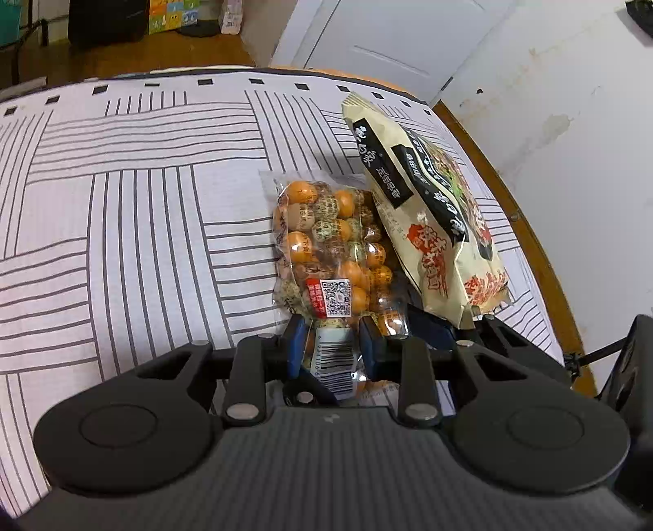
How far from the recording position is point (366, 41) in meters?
1.04

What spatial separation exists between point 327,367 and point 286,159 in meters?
0.17

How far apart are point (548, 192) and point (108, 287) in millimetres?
1558

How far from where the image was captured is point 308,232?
0.570ft

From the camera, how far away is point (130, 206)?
163 millimetres

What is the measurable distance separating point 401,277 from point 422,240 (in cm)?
4.0

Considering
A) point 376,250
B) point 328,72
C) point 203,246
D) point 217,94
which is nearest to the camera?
point 203,246

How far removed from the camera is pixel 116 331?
0.13 m

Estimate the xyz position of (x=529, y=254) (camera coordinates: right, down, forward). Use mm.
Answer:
(990, 13, 1278)

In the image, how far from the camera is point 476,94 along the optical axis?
1338mm

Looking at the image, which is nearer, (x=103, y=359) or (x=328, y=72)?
(x=103, y=359)

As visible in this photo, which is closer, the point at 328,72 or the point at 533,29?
the point at 328,72

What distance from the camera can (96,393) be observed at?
5.3cm

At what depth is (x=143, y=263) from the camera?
15.2cm

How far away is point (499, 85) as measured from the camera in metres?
1.21

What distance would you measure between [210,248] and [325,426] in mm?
143

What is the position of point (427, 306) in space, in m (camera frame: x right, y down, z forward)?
(0.061, 0.034, 0.181)

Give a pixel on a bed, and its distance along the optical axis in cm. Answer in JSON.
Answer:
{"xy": [122, 204], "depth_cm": 16.2}
